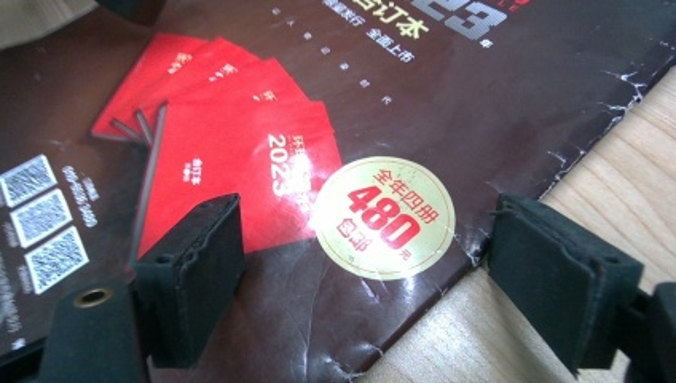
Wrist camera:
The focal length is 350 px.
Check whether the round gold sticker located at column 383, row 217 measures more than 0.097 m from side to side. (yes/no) no
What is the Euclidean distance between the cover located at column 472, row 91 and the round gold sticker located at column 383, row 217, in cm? 6.2 cm
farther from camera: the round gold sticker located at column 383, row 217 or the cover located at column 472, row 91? the cover
